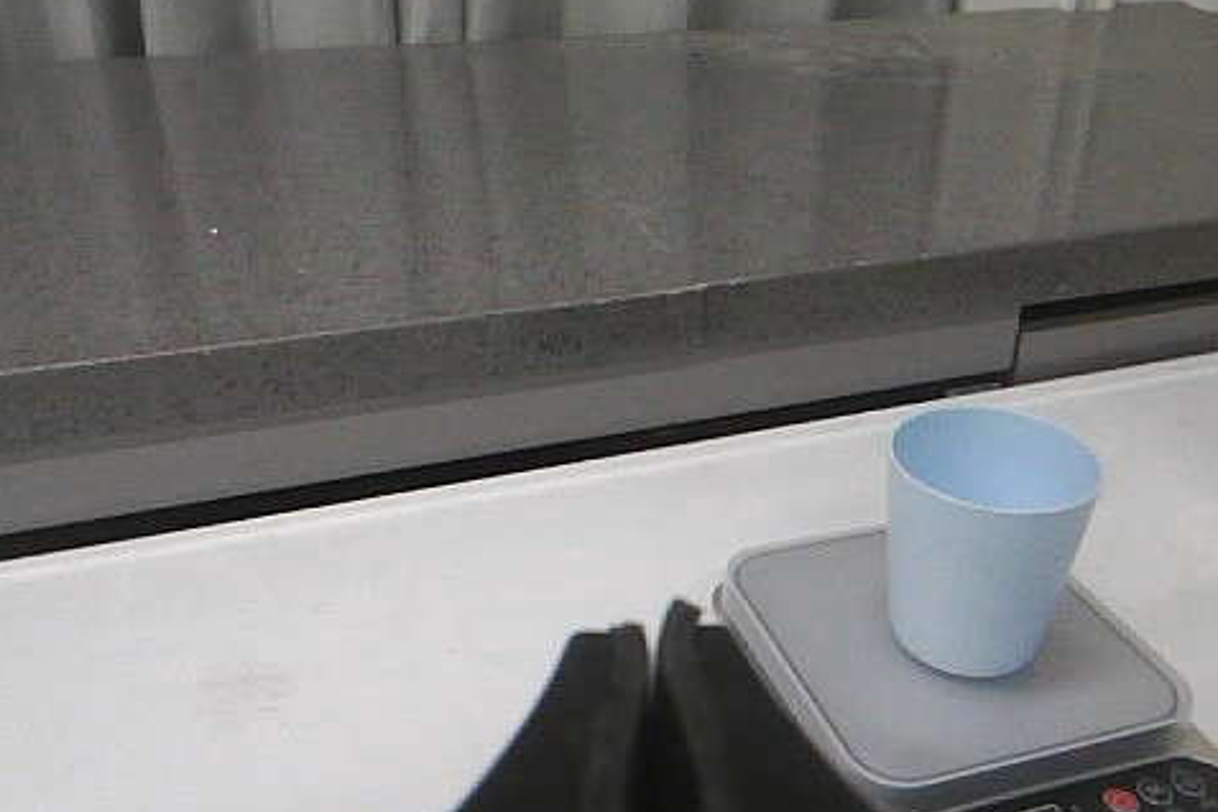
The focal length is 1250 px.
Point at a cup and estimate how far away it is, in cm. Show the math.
Location: (984, 616)
Opposite edges: (994, 409), (994, 675)
Size in pixels = 675 − 409 = 266 px
True size ≈ 10.1 cm
Distance from the camera = focal length × true size ÷ size in pixels = 1250 × 10.1 ÷ 266 = 47.5 cm
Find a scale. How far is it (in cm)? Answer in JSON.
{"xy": [1058, 785], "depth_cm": 44.9}
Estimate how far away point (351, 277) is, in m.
0.66
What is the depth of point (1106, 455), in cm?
69.8
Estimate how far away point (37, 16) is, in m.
1.05
